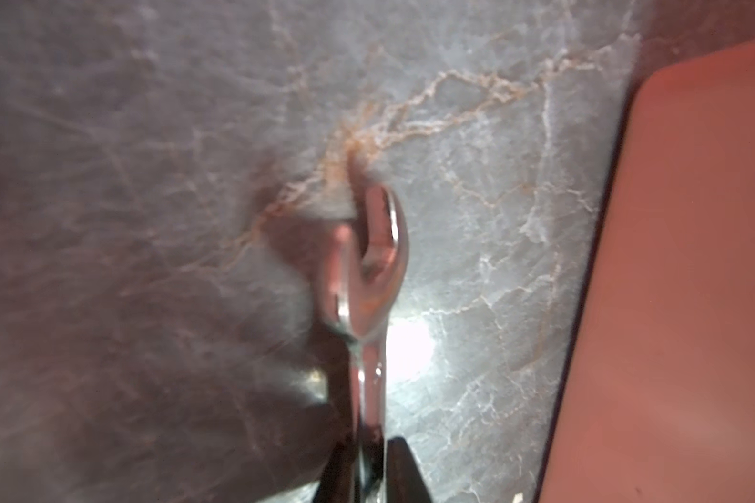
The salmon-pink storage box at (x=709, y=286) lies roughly 9.7 centimeters from the fingertips.
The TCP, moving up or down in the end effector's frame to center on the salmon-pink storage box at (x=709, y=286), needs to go 4.9 centimeters up.
